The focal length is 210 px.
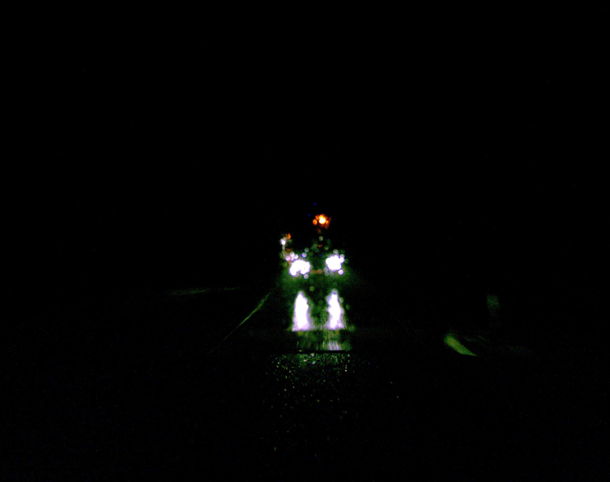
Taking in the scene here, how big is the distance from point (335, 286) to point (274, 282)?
276 cm

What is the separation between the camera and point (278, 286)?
344 inches

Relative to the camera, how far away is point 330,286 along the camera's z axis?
8872mm

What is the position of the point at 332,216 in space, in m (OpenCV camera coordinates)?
(4.80, -4.90, 39.31)

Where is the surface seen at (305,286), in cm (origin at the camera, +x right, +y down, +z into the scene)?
(-2, 184, 910)

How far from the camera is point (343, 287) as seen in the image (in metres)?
8.50

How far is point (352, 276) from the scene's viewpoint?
37.2 feet

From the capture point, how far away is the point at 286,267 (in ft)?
54.3

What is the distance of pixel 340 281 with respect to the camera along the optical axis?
1001 cm

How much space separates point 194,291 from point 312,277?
4.55m

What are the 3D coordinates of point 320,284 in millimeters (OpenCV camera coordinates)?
(632, 1801, 9346)

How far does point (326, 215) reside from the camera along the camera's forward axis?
40.8 meters

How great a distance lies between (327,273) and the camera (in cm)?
960

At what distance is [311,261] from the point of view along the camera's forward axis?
9.80 meters
